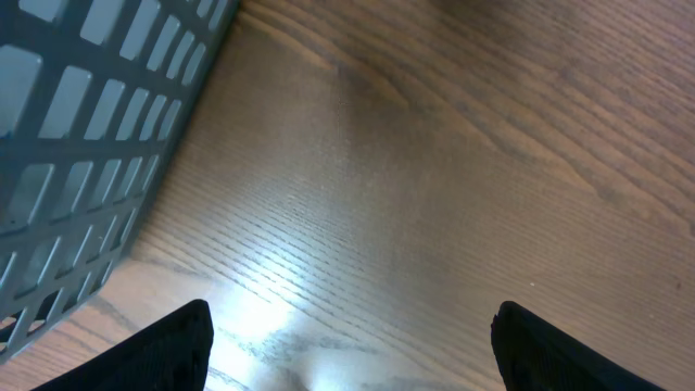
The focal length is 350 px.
**Question:** Is the surface at (109, 143) nearer than 0.088 m to the camera or not?
**Answer:** no

**Question:** I'd like the distance from the camera to the surface at (177, 260).
**Answer:** 0.271 m

**Question:** Compute the depth of the surface at (507, 133) in camera coordinates.
**Answer:** 0.264 m

**Question:** The surface at (613, 19) is how far from the camera?
**Answer:** 0.258 m

**Question:** what is distance between the surface at (351, 109) and the surface at (282, 53)
**Answer:** 0.064 m

**Question:** I want to know how far the surface at (210, 160) is from the surface at (177, 260).
**Answer:** 0.082 m

**Question:** Find the depth of the surface at (282, 53).
**Answer:** 0.257 m

